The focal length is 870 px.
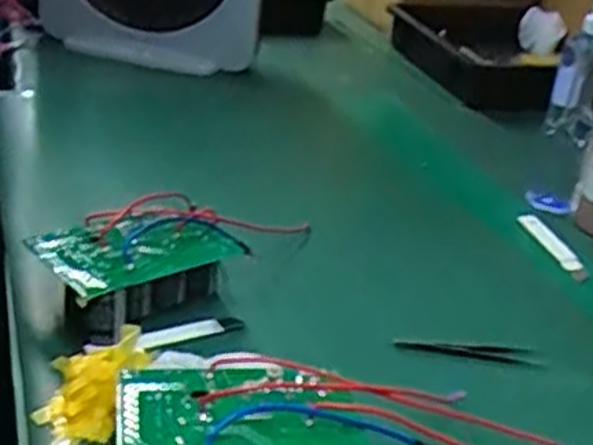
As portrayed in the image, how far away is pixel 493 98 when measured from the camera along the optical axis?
4.670 feet

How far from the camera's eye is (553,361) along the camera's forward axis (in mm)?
775

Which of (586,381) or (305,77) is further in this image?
(305,77)

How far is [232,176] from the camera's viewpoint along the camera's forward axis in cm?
149.5

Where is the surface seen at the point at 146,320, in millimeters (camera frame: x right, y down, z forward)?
(-129, 84, 745)

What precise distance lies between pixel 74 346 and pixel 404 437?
0.280 meters

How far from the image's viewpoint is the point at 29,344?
0.712 meters

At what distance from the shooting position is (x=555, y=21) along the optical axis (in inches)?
68.52

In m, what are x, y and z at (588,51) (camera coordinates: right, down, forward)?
(0.347, -0.203, 1.035)

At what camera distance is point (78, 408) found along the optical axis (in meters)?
0.619

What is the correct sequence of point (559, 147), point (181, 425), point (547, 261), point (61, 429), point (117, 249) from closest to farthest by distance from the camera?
point (181, 425), point (61, 429), point (117, 249), point (547, 261), point (559, 147)

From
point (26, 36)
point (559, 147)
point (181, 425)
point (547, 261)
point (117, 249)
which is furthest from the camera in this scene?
point (26, 36)

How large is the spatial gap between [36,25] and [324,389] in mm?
1164

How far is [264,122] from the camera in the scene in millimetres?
1496

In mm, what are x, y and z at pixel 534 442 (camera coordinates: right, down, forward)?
(181, 168, 668)

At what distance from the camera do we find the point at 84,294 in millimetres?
687

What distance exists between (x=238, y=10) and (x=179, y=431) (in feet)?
3.368

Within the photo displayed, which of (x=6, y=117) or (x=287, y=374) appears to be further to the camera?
(x=6, y=117)

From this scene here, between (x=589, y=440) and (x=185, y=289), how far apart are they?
36.0 centimetres

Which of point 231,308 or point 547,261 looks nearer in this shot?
point 231,308

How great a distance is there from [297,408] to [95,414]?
14.8cm

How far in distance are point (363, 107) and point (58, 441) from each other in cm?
105.1

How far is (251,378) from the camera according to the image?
59.7 centimetres
